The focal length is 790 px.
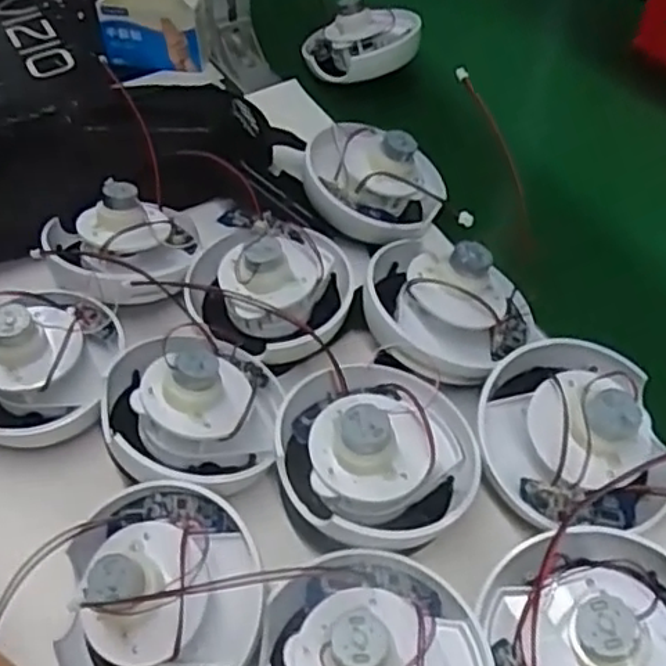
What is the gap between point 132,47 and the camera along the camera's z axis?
0.689m

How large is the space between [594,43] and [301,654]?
2.409ft

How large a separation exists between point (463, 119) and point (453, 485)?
0.454 m

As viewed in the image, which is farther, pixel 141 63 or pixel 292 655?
pixel 141 63

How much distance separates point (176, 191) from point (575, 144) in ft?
1.622

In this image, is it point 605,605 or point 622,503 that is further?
point 622,503

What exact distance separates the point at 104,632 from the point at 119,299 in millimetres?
208

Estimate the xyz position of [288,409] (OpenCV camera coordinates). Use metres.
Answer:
(-0.025, 0.042, 0.441)

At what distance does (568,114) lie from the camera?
34.35 inches

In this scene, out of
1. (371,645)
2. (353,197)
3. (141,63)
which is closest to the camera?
(371,645)

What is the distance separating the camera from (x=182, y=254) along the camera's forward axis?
20.35 inches

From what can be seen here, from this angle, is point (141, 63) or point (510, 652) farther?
point (141, 63)

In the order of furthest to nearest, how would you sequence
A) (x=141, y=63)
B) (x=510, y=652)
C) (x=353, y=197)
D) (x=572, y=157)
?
(x=572, y=157) → (x=141, y=63) → (x=353, y=197) → (x=510, y=652)

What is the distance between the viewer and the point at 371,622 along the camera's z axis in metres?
0.341

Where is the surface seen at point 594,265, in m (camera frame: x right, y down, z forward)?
(0.251, -0.066, 0.779)

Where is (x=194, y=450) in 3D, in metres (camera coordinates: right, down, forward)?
(-0.075, 0.064, 0.428)

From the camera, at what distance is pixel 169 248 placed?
1.682 feet

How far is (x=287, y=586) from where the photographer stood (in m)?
0.388

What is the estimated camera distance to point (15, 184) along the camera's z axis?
53.7cm

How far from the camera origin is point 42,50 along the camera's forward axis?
709 mm

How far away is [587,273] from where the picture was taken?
2.548 ft

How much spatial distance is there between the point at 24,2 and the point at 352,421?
62.6 centimetres

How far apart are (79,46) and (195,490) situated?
507mm
